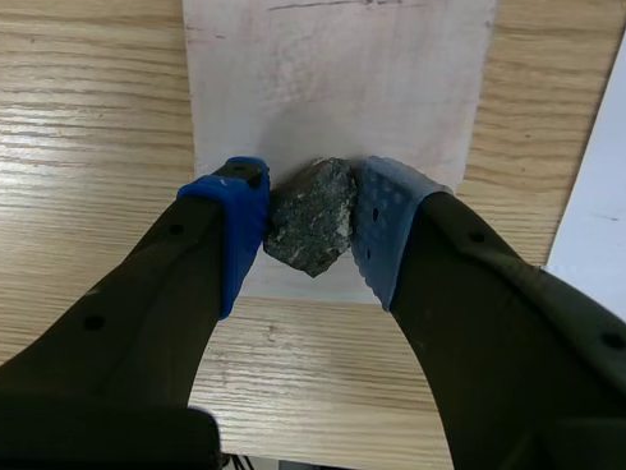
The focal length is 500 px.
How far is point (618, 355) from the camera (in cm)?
6.5
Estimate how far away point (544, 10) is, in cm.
10.5
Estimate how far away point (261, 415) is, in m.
0.175
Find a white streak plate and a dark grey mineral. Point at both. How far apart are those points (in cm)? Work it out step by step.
White streak plate: pixel (351, 74), depth ≈ 10.3 cm
Dark grey mineral: pixel (312, 219), depth ≈ 12.7 cm
Offset in the image plane ≈ 3.2 cm
Depth offset = 12.7 - 10.3 = 2.4 cm
Distance = sqrt(offset in the image plane^2 + depth offset^2) = sqrt(3.2^2 + 2.4^2) = 4.0 cm
